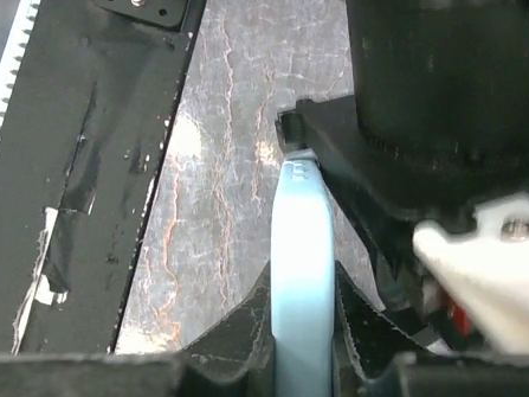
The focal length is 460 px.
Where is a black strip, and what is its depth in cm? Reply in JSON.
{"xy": [78, 138], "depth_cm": 34.6}
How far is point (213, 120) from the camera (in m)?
0.371
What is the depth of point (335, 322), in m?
0.096
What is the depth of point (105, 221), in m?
0.345
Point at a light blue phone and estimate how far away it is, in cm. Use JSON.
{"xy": [297, 215], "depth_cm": 9.0}
